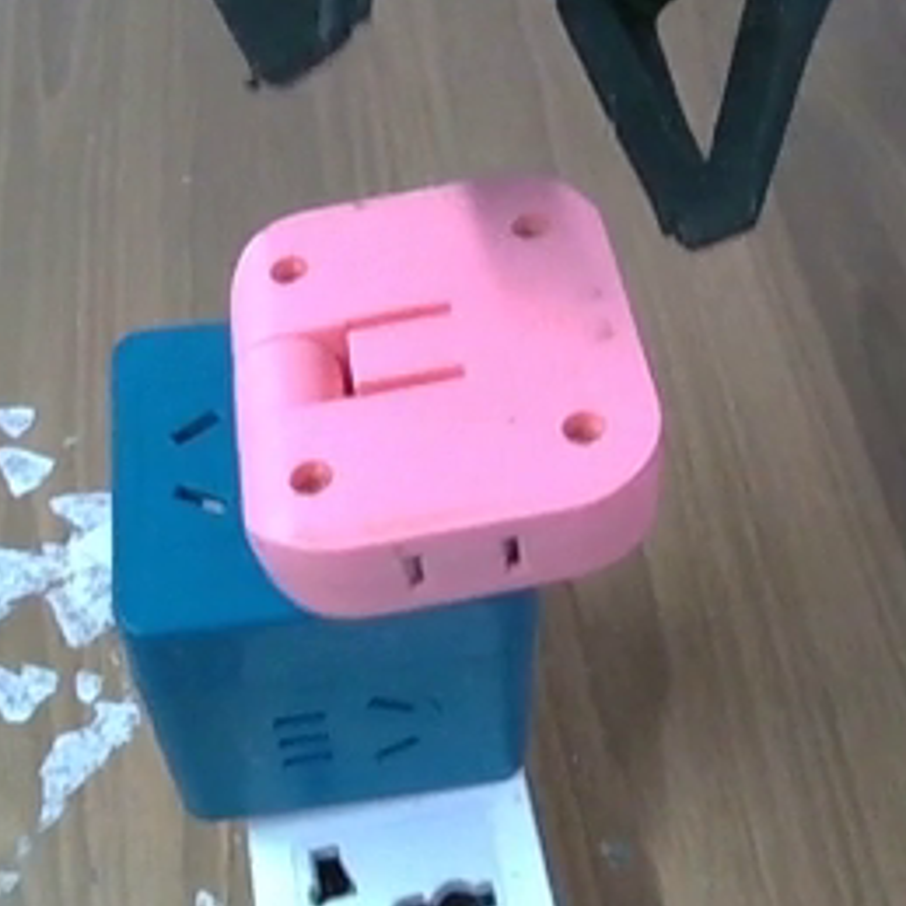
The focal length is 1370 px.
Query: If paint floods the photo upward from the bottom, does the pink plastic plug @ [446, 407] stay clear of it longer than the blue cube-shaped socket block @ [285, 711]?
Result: Yes.
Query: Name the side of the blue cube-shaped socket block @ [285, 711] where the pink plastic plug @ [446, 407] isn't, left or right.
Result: Left.
